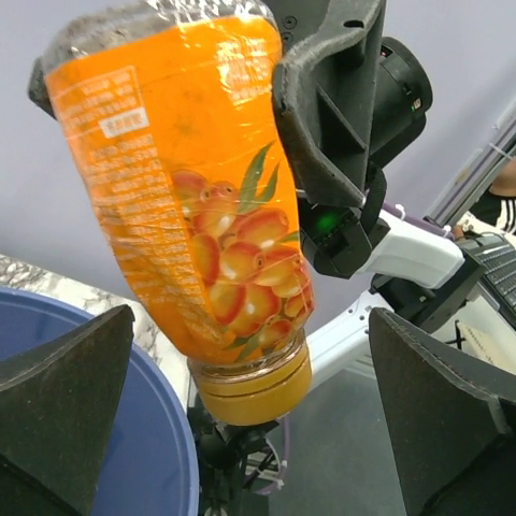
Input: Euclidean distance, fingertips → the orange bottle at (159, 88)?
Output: about 85 millimeters
